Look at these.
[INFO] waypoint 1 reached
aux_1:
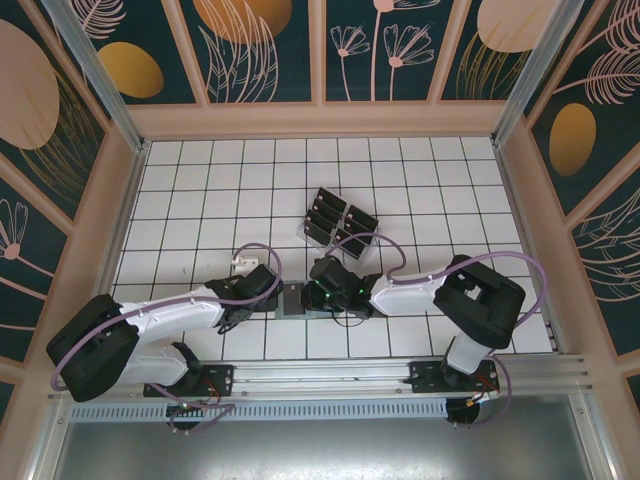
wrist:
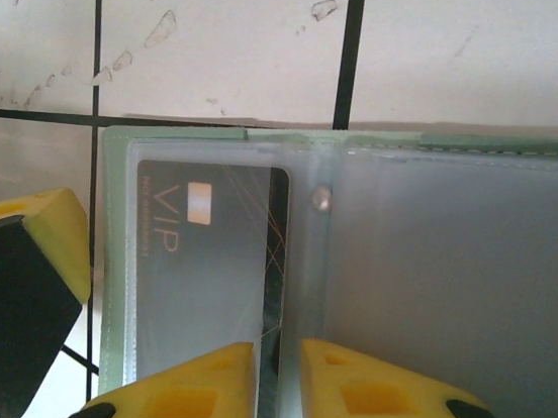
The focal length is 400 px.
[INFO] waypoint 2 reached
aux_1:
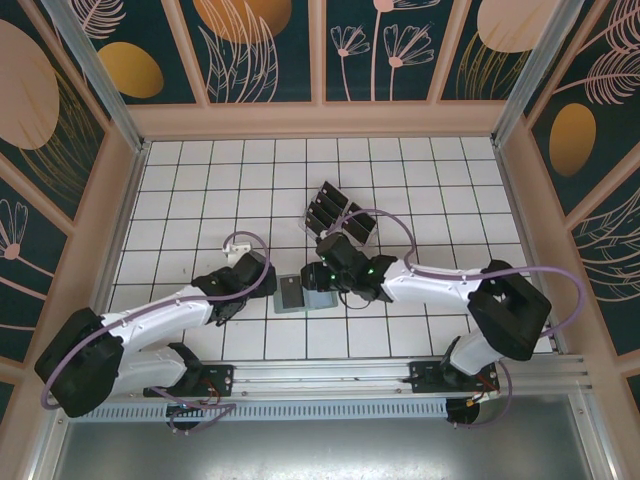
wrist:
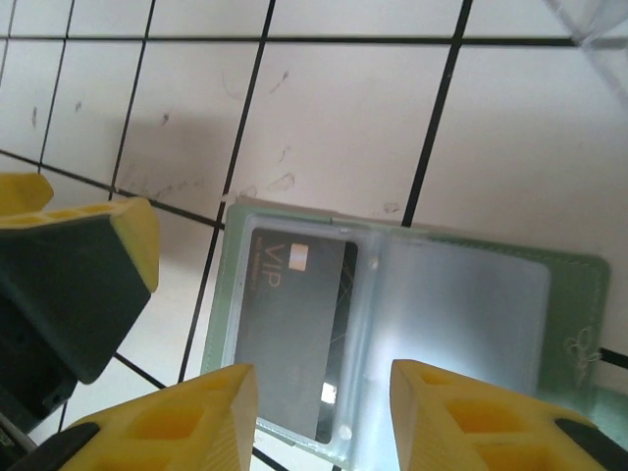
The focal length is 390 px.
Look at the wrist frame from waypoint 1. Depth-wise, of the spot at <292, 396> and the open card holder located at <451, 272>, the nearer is the open card holder located at <451, 272>.
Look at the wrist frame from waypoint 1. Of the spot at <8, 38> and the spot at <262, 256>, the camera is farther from the spot at <8, 38>.
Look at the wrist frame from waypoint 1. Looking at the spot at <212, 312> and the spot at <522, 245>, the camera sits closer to the spot at <522, 245>.
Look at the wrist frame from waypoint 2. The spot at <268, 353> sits 7.2 inches from the camera.
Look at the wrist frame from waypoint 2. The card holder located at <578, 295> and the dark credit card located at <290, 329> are 4.5 inches apart.
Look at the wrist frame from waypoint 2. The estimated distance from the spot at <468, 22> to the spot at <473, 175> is 2.4 inches.
